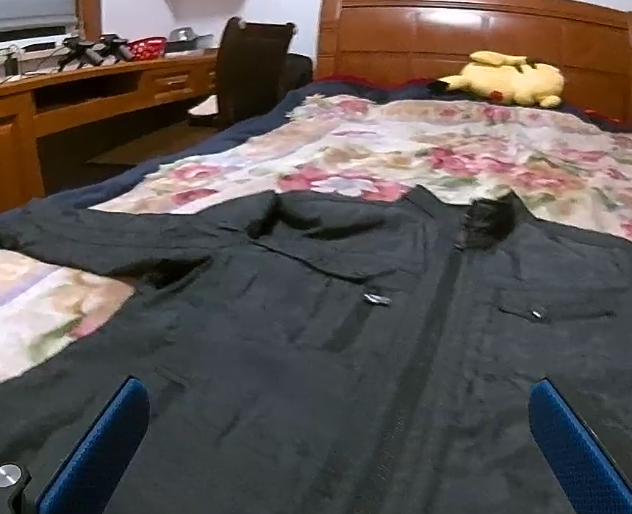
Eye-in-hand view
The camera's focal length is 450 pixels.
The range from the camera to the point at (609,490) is 62 millimetres.
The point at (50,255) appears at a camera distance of 402 millimetres.
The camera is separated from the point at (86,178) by 1276 millimetres.
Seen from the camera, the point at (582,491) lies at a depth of 73 millimetres.
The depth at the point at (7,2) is 1249 millimetres.
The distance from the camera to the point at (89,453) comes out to 73 millimetres.
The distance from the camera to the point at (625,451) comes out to 66 millimetres.
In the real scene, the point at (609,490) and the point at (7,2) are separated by 1963 millimetres, point to point.
